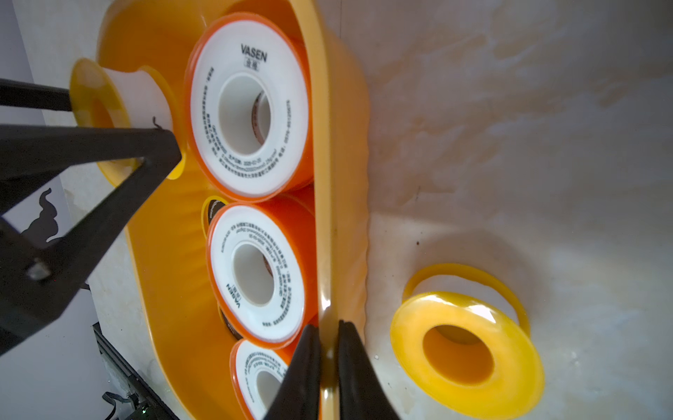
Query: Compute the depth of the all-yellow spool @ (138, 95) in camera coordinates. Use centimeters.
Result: 12.0cm
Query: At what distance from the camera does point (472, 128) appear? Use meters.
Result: 0.105m
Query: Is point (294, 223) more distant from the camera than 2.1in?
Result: Yes
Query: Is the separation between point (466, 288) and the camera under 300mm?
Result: Yes
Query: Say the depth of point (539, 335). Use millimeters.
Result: 108mm
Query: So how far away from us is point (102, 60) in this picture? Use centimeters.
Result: 13.5cm
